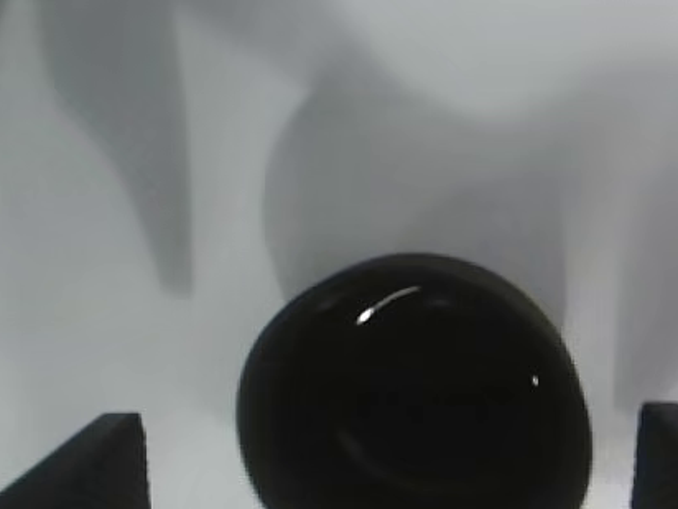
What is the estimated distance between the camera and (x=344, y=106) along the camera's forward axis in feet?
0.467

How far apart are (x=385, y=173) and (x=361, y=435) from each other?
0.047 meters

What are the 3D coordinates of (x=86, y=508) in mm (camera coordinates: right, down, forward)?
(-28, 28, 92)

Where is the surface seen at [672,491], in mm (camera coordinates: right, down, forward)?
(37, 26, 91)

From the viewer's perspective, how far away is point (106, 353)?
0.163m

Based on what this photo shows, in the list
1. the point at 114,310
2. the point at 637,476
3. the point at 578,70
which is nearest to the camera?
the point at 637,476

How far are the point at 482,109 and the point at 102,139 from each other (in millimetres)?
70

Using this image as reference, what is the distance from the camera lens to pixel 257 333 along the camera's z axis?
0.507 feet

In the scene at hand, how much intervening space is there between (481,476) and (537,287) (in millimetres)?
34

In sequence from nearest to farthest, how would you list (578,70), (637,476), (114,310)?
1. (637,476)
2. (578,70)
3. (114,310)

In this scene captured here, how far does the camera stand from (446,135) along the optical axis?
14.0 cm

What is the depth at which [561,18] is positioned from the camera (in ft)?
0.441

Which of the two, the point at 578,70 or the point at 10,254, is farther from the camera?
the point at 10,254

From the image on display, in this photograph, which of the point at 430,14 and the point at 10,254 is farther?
the point at 10,254

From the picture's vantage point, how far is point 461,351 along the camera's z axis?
0.460 ft

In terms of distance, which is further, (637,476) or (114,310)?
(114,310)

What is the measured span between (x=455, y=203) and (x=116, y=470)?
0.232ft

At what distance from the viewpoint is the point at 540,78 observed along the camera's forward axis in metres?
0.136

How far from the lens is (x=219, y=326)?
156 mm

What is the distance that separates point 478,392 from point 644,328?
3.0 cm

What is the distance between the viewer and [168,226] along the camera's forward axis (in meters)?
0.155

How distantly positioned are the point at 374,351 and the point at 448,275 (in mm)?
19

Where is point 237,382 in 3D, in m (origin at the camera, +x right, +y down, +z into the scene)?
(-0.019, 0.024, 0.157)
